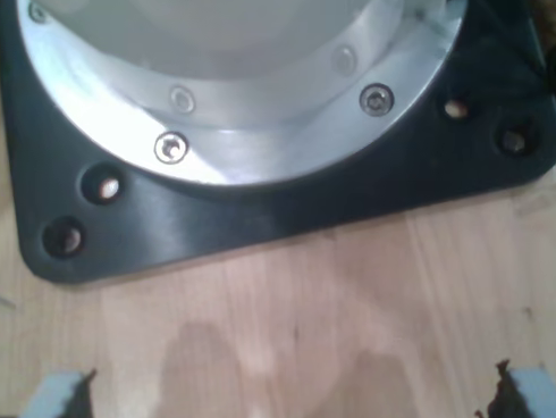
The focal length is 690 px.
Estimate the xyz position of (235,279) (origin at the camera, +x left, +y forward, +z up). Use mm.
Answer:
(11, 187, -19)

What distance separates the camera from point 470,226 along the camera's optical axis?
18.2 cm

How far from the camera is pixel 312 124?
0.18m

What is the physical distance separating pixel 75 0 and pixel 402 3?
8.2 centimetres

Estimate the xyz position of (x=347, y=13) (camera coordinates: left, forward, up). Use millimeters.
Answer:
(-15, 146, 41)

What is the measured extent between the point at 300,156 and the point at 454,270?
0.05m

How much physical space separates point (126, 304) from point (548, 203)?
116mm

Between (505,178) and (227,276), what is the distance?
3.08 inches

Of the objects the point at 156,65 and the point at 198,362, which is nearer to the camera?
the point at 156,65

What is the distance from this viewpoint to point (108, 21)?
0.12 meters

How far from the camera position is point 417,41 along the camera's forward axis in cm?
17.6

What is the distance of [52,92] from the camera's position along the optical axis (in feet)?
0.61

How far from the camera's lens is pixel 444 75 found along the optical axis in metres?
0.19

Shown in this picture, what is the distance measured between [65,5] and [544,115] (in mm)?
123

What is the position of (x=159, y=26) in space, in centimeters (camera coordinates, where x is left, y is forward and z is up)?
(2.1, 12.4, 3.2)

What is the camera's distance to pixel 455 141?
18.3 cm

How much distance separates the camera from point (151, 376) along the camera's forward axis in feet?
0.61

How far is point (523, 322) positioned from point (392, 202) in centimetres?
4.5

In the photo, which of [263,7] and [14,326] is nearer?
[263,7]

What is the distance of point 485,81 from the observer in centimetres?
18.5

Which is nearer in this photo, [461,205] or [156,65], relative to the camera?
[156,65]
